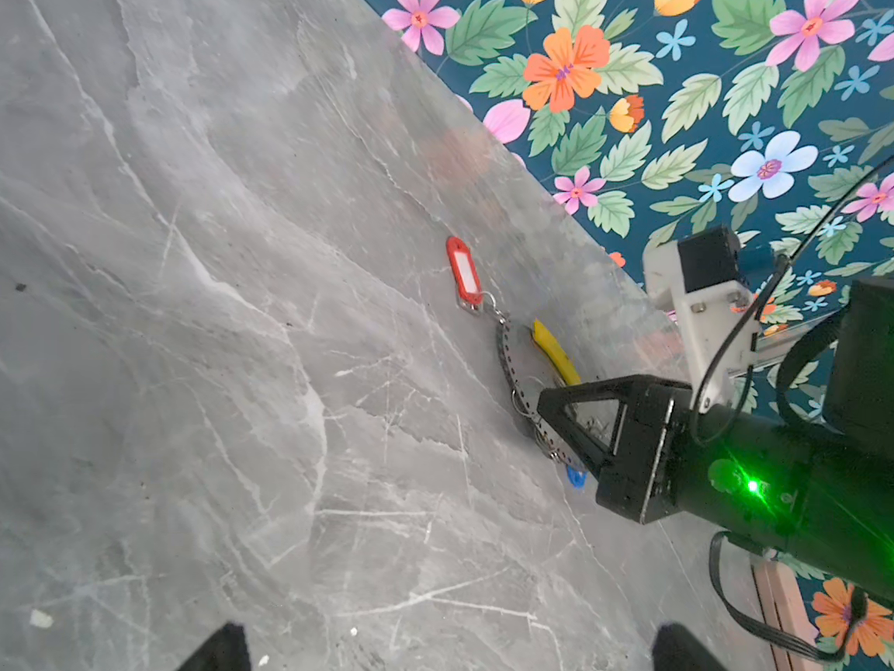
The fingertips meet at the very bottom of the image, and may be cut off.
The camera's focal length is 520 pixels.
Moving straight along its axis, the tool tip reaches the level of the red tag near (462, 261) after 29.1 cm.
